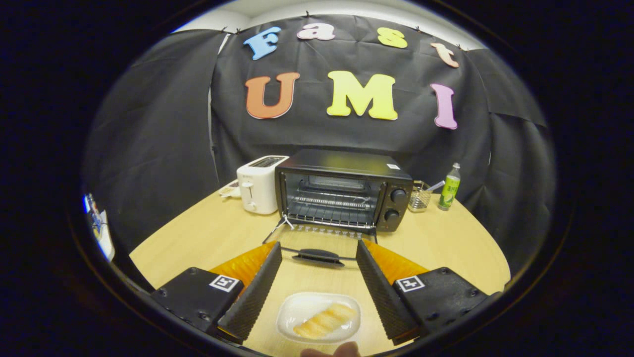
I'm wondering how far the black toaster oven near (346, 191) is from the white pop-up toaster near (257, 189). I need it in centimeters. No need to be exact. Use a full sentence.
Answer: The vector from the white pop-up toaster near (257, 189) to the black toaster oven near (346, 191) has a length of 30 cm.
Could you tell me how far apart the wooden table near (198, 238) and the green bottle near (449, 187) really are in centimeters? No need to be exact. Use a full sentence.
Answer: The distance from the wooden table near (198, 238) to the green bottle near (449, 187) is 84 cm.
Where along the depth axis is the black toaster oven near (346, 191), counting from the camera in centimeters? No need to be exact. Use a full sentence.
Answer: The camera sees the black toaster oven near (346, 191) at a depth of 56 cm.
